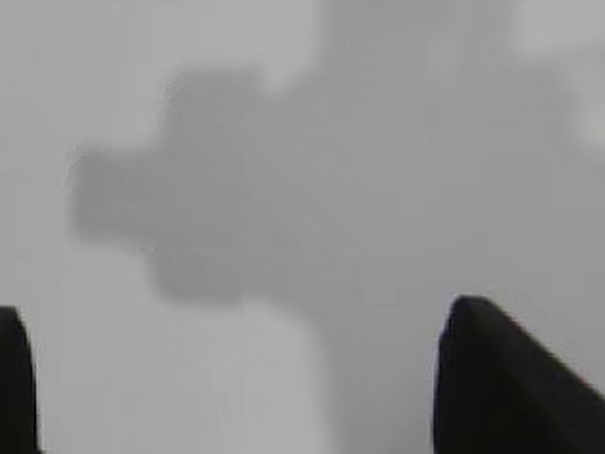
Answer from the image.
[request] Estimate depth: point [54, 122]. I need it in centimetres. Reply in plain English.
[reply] Seen from the camera, point [54, 122] lies at a depth of 23.4cm.
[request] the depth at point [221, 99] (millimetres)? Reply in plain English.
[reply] Point [221, 99] has a depth from the camera of 231mm.
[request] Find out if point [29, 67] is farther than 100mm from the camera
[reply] Yep.
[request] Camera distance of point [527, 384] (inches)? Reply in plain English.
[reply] Point [527, 384] sits 3.9in from the camera.
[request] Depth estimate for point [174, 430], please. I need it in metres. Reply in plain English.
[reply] In camera coordinates, point [174, 430] has a depth of 0.238m.
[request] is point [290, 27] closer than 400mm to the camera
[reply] Yep.
